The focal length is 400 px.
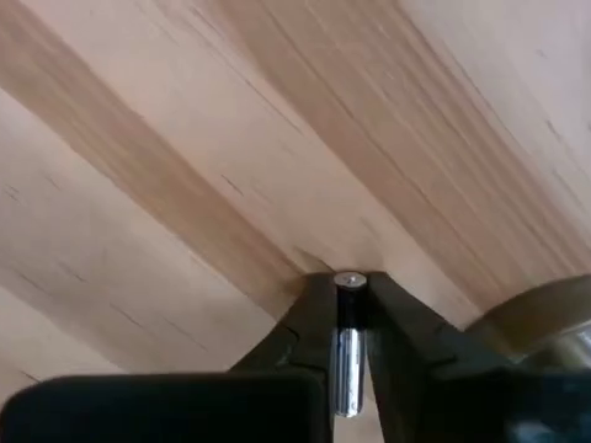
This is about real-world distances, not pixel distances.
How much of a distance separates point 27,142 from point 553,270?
137mm

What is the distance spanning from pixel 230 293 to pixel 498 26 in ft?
0.29

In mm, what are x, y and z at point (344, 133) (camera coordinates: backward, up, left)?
(-93, 21, -11)

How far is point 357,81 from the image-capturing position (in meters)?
0.09

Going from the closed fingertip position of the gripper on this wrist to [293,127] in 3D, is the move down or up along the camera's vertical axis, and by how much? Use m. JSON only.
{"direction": "up", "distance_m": 0.041}

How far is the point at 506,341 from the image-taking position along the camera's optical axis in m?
0.11

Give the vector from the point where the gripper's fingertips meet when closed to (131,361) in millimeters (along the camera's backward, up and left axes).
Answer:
(-6, -20, 62)

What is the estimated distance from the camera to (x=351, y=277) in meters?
0.10

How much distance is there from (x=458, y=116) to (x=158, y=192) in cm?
7.3

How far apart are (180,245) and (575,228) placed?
104 mm

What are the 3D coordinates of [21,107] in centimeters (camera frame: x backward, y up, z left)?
(-8.9, 2.5, 6.0)

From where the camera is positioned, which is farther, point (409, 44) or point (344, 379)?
point (344, 379)

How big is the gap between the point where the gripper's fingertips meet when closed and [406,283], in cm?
1.5

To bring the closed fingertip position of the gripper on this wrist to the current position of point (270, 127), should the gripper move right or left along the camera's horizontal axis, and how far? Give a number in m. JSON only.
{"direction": "left", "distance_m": 0.021}

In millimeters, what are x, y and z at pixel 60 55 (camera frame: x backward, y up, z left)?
(-86, 35, 49)

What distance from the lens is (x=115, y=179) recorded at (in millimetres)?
96

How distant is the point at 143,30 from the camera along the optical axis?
8.5 cm

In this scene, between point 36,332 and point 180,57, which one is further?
point 36,332

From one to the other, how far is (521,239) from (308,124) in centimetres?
6.5

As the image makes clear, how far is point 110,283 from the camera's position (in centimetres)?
10.5

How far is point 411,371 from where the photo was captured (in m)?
0.06

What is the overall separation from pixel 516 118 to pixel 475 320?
5.7 cm

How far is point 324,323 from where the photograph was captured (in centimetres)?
7.4

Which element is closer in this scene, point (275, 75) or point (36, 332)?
point (275, 75)

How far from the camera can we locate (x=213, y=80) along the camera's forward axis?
0.09m
